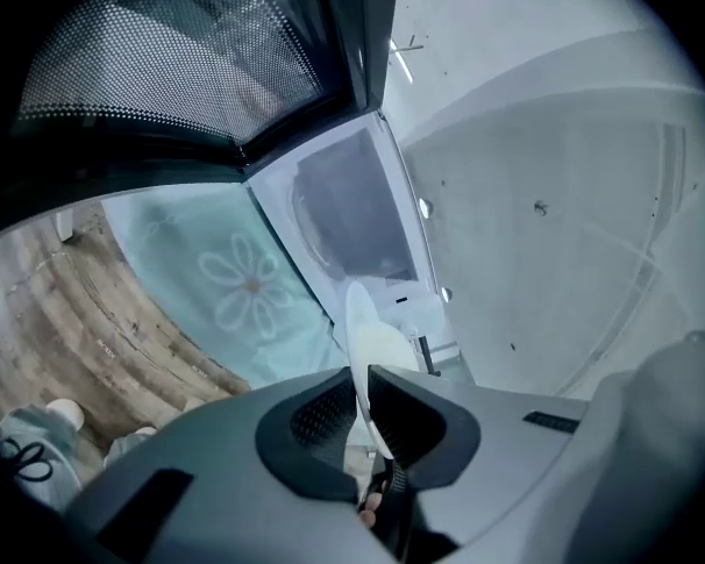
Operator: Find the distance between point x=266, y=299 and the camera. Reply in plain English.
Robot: I'd estimate 255 mm.
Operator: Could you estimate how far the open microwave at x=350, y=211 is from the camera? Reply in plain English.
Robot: I'd say 287 mm.
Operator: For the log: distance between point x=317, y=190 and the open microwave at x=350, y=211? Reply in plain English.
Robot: Around 66 mm, point to point.
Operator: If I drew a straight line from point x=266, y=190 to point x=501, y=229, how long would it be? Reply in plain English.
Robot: I'd say 3459 mm.
